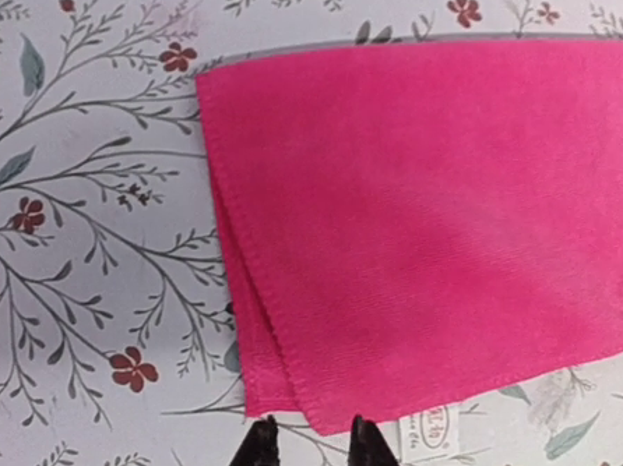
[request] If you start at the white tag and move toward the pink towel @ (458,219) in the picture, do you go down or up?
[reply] up
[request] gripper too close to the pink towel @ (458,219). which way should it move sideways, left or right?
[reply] left
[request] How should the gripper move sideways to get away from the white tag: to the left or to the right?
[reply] left
